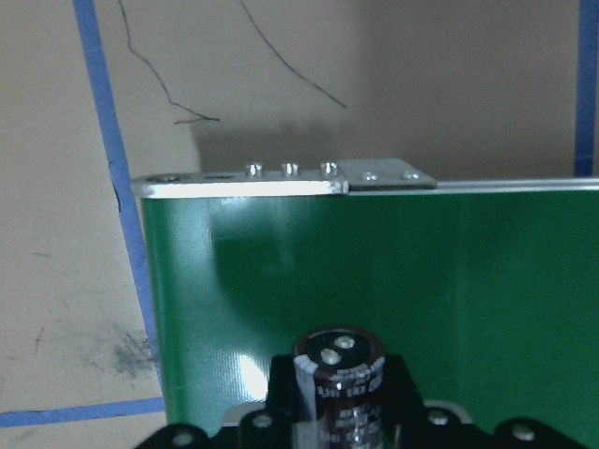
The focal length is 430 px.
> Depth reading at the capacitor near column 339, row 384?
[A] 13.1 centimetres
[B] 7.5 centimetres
[A]
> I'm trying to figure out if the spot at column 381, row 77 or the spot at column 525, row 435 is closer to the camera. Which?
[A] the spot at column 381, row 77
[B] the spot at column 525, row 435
[B]
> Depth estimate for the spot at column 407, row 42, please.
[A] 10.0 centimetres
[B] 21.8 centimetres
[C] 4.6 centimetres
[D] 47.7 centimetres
[B]
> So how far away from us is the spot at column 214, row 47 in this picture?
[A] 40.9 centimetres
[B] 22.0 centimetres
[B]
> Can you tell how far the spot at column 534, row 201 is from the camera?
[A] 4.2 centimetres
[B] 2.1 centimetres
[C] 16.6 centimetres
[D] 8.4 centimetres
[C]
